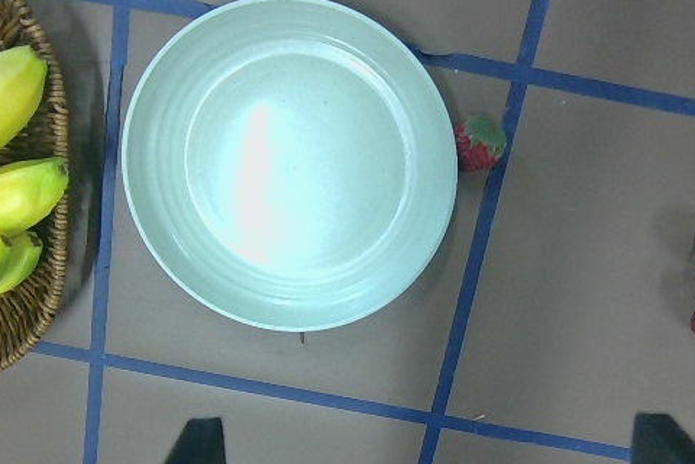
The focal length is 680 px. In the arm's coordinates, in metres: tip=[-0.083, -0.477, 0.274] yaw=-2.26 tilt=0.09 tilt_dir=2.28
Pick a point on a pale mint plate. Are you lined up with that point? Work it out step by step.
Pale mint plate: at (290, 155)
Where the gripper would land: (412, 204)
Offset right in the image ≈ -0.074 m
Offset up in the image ≈ 0.030 m
Image right, in the arm's axes = (cos(yaw), sin(yaw)) = (cos(-2.26), sin(-2.26)) = (-0.636, -0.772)
Image up, in the arm's axes = (-sin(yaw), cos(yaw)) = (0.772, -0.636)
Move = offset right × image right + offset up × image up = -0.074 × (-0.636, -0.772) + 0.030 × (0.772, -0.636) = (0.070, 0.038) m
Goal = tip + move = (-0.083, -0.477) + (0.070, 0.038) = (-0.013, -0.439) m
Length of the move = √(0.070² + 0.038²) = 0.080 m
Lined up (within 0.02 m)? 0.080 ≥ 0.02, so no
